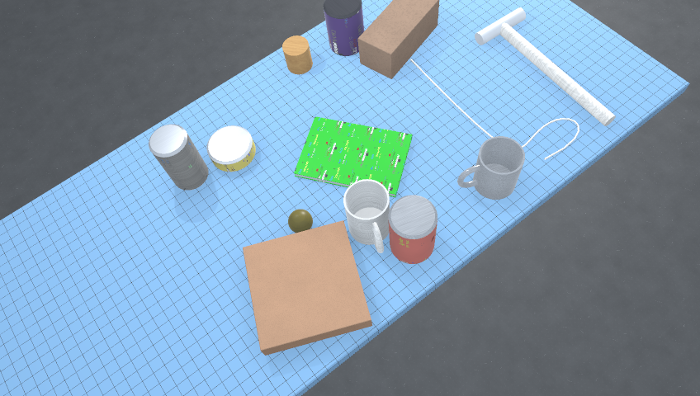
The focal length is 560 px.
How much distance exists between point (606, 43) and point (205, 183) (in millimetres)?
823

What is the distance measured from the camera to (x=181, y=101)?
200.0cm

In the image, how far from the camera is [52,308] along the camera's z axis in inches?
36.66

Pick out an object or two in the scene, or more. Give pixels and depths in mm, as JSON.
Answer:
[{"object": "mug", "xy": [498, 161], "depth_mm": 975}, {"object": "box", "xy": [397, 35], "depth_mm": 1055}, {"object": "hammer", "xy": [543, 63], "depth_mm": 1055}]

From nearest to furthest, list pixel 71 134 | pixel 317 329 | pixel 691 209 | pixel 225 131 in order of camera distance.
pixel 317 329 < pixel 225 131 < pixel 691 209 < pixel 71 134

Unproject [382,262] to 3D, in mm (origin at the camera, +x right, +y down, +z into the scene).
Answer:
(54, 107, 919)

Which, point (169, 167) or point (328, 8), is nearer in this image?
point (169, 167)

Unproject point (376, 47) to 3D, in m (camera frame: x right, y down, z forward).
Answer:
(0.050, -0.283, 1.046)

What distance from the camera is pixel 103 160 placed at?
1065mm

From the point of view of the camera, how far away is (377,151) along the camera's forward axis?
1.009m

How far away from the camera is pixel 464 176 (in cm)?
90.8

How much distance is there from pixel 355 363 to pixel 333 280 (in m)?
0.718

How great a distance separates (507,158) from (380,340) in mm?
766

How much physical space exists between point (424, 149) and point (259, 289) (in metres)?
0.389

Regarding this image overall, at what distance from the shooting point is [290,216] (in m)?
0.932

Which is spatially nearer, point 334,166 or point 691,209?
point 334,166

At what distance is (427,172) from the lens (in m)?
0.993

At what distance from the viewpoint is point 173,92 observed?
6.631 ft
